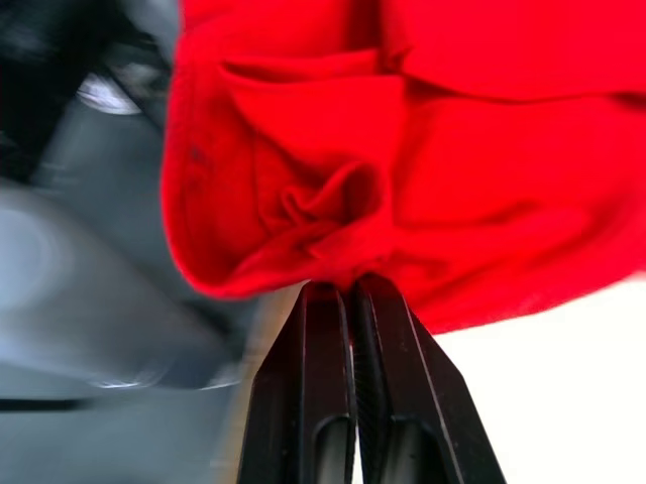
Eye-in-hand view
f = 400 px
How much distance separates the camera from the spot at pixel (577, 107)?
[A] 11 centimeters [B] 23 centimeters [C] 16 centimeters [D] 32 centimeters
[A]

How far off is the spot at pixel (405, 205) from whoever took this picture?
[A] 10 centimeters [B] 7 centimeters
[A]

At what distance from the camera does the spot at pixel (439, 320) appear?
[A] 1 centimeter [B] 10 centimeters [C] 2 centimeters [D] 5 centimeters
[B]

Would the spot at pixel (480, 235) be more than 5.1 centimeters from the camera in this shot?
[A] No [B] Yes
[B]

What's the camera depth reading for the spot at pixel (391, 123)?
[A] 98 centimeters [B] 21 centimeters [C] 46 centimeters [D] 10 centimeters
[D]

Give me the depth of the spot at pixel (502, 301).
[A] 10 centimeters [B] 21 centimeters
[A]

